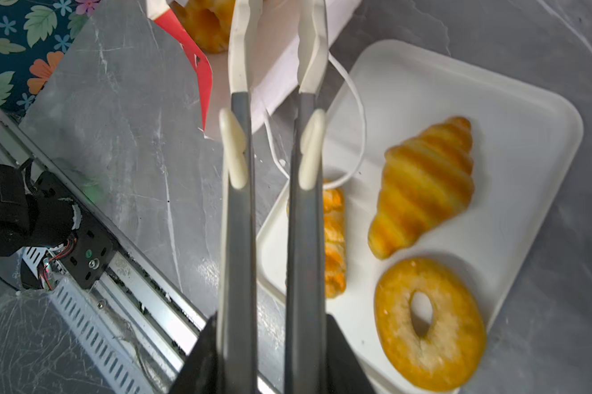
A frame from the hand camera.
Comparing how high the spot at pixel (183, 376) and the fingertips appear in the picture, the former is lower.
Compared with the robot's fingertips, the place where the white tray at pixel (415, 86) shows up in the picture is higher.
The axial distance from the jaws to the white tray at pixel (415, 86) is 0.28 meters.
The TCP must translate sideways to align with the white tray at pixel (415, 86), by 0.17 meters to the right.
